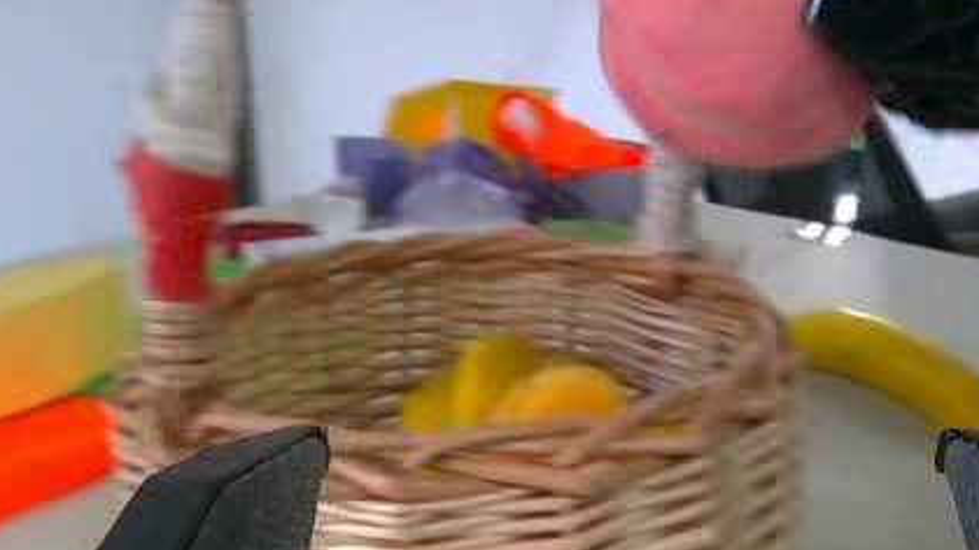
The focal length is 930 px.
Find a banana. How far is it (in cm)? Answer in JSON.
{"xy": [849, 343], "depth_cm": 49.3}
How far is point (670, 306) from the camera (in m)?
0.33
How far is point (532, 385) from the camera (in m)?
0.28
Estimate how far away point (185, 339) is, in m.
0.21
